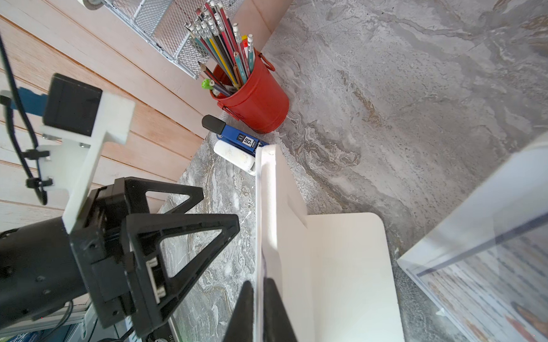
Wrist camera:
**Question:** What depth does the camera see the spot at pixel (375, 297) at?
**Answer:** 10 inches

**Question:** Could you work out the distance between the spot at pixel (501, 319) and the spot at pixel (352, 40)?
**Answer:** 15 inches

**Question:** Please report the distance between the lens and the spot at pixel (352, 40).
**Answer:** 15 inches

